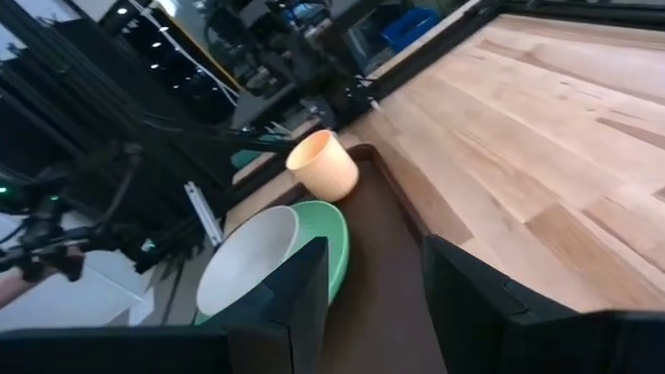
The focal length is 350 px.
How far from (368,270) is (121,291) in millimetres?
3433

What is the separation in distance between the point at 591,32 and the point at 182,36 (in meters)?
3.910

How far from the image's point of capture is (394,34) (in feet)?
10.371

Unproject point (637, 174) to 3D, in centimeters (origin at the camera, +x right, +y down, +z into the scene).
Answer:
(27.2, -1.1, 30.4)

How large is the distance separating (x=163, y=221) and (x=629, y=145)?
3.038 ft

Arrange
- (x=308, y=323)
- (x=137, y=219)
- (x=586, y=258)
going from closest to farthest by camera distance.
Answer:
(x=308, y=323) < (x=586, y=258) < (x=137, y=219)

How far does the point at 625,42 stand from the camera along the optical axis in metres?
0.428

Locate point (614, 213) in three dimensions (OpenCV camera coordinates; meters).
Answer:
(0.243, 0.023, 0.293)

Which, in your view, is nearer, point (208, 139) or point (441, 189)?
point (441, 189)

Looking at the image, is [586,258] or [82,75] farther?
[82,75]

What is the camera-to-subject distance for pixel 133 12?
3478 mm

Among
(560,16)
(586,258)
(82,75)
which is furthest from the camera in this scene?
(82,75)

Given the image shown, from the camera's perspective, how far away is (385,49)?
346.9 centimetres

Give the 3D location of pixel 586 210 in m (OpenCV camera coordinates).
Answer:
(0.230, 0.021, 0.310)

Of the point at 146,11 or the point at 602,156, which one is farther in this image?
the point at 146,11

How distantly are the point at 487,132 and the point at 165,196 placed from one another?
0.759 metres

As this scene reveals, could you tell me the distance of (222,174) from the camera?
0.865 meters

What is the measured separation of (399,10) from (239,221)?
336.1 cm

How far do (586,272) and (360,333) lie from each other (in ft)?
0.700

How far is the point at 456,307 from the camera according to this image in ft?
0.252

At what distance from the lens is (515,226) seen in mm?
343

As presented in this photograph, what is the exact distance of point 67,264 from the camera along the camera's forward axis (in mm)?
727

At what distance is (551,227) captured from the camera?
1.047 ft
